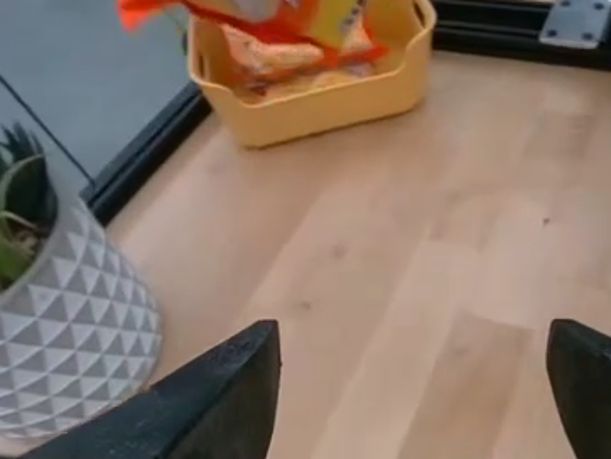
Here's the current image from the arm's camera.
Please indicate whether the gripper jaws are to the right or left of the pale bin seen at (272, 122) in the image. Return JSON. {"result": "right"}
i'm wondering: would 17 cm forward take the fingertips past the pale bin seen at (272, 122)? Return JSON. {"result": false}
